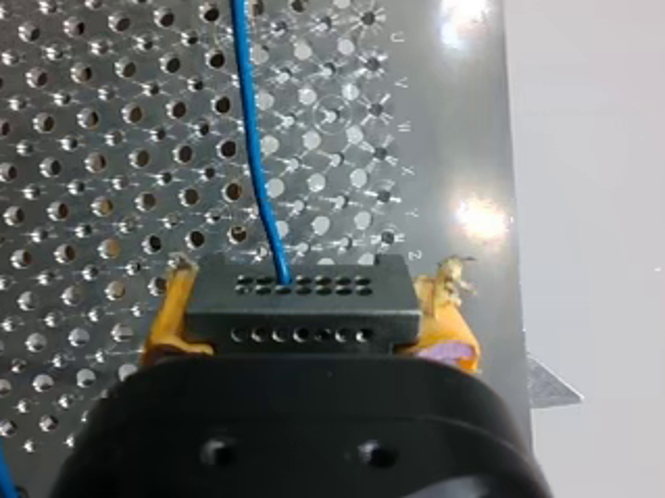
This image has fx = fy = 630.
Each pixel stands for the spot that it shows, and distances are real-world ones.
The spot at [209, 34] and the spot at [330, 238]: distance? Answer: Somewhere around 0.111m.
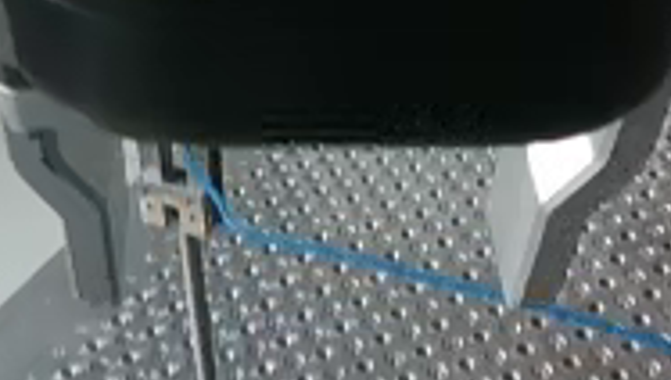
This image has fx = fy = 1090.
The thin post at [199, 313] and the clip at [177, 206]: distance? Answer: Somewhere around 0.057m.
